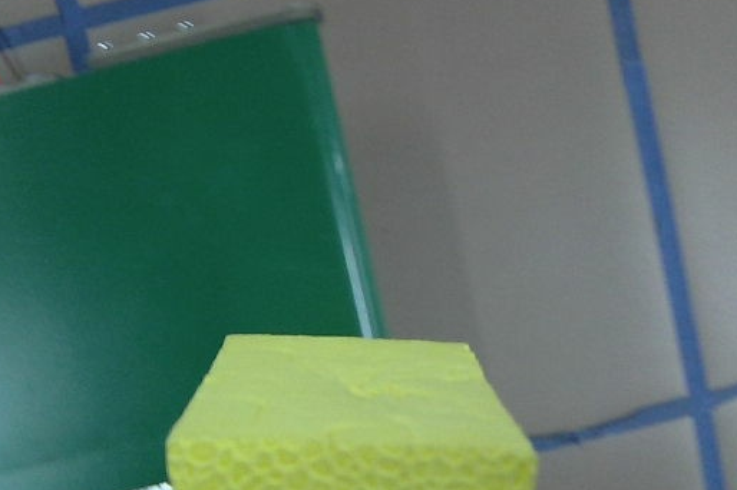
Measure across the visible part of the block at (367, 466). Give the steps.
True size ~ 6.3 cm
Edges: (167, 466), (536, 466)
Apparent size = 536 - 167 = 369 px
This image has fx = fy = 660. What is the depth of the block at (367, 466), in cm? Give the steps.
Depth = focal length * true size / apparent size = 660 * 6.3 / 369 = 11.3 cm
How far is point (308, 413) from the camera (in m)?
0.121
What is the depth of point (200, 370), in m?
0.237
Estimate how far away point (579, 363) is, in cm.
31.2
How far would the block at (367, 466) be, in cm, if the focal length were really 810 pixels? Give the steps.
Depth = focal length * true size / apparent size = 810 * 6.3 / 369 = 13.8 cm
